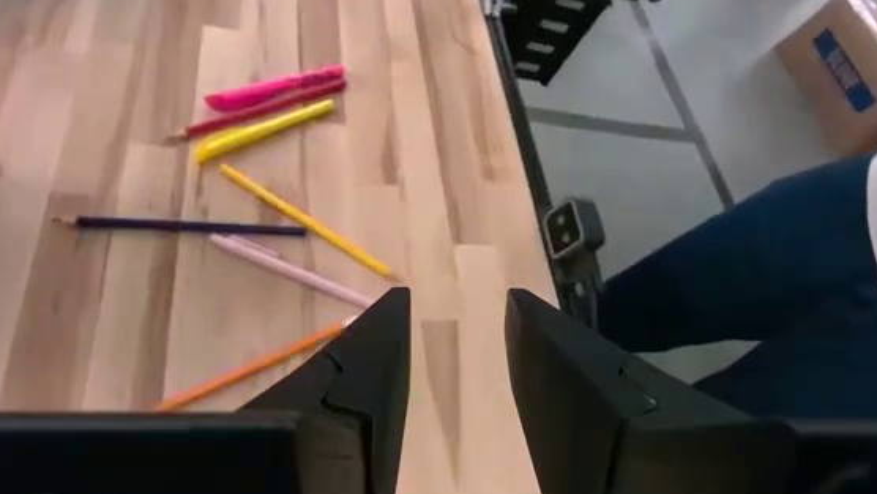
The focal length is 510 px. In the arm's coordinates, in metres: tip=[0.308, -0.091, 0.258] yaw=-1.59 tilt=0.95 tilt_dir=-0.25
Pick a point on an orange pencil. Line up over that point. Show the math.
Orange pencil: at (183, 400)
Going straight down, the gripper lands at: (305, 470)
Gap right in the picture: about -0.084 m
Gap up in the picture: about 0.037 m
Picture right, in the arm's axes = (cos(yaw), sin(yaw)) = (cos(-1.59), sin(-1.59)) = (-0.019, -1.000)
Picture up, in the arm's axes = (-sin(yaw), cos(yaw)) = (1.000, -0.019)
Move = gap right * picture right + gap up * picture up = -0.084 * (-0.019, -1.000) + 0.037 * (1.000, -0.019) = (0.039, 0.083) m
Target = tip + move = (0.308, -0.091) + (0.039, 0.083) = (0.347, -0.008) m
Length of the move = sqrt(0.039^2 + 0.083^2) = 0.092 m
Lined up before moving (within 0.02 m)? 0.092 >= 0.02, so no
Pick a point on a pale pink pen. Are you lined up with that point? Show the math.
Pale pink pen: at (235, 245)
Going straight down, the gripper lands at: (305, 470)
Gap right in the picture: about -0.072 m
Gap up in the picture: about 0.152 m
Picture right, in the arm's axes = (cos(yaw), sin(yaw)) = (cos(-1.59), sin(-1.59)) = (-0.019, -1.000)
Picture up, in the arm's axes = (-sin(yaw), cos(yaw)) = (1.000, -0.019)
Move = gap right * picture right + gap up * picture up = -0.072 * (-0.019, -1.000) + 0.152 * (1.000, -0.019) = (0.153, 0.069) m
Target = tip + move = (0.308, -0.091) + (0.153, 0.069) = (0.461, -0.022) m
Length of the move = sqrt(0.153^2 + 0.069^2) = 0.168 m
Lined up (within 0.02 m)? 0.168 >= 0.02, so no
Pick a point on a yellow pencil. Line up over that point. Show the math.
Yellow pencil: at (221, 142)
Going straight down, the gripper lands at: (305, 470)
Gap right in the picture: about -0.100 m
Gap up in the picture: about 0.239 m
Picture right, in the arm's axes = (cos(yaw), sin(yaw)) = (cos(-1.59), sin(-1.59)) = (-0.019, -1.000)
Picture up, in the arm's axes = (-sin(yaw), cos(yaw)) = (1.000, -0.019)
Move = gap right * picture right + gap up * picture up = -0.100 * (-0.019, -1.000) + 0.239 * (1.000, -0.019) = (0.241, 0.095) m
Target = tip + move = (0.308, -0.091) + (0.241, 0.095) = (0.549, 0.004) m
Length of the move = sqrt(0.241^2 + 0.095^2) = 0.259 m
Lined up before moving (within 0.02 m)? 0.259 >= 0.02, so no
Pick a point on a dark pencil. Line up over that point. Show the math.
Dark pencil: at (175, 226)
Going straight down, the gripper lands at: (305, 470)
Gap right in the picture: about -0.117 m
Gap up in the picture: about 0.161 m
Picture right, in the arm's axes = (cos(yaw), sin(yaw)) = (cos(-1.59), sin(-1.59)) = (-0.019, -1.000)
Picture up, in the arm's axes = (-sin(yaw), cos(yaw)) = (1.000, -0.019)
Move = gap right * picture right + gap up * picture up = -0.117 * (-0.019, -1.000) + 0.161 * (1.000, -0.019) = (0.163, 0.114) m
Target = tip + move = (0.308, -0.091) + (0.163, 0.114) = (0.471, 0.023) m
Length of the move = sqrt(0.163^2 + 0.114^2) = 0.199 m
Lined up before moving (within 0.02 m)? 0.199 >= 0.02, so no
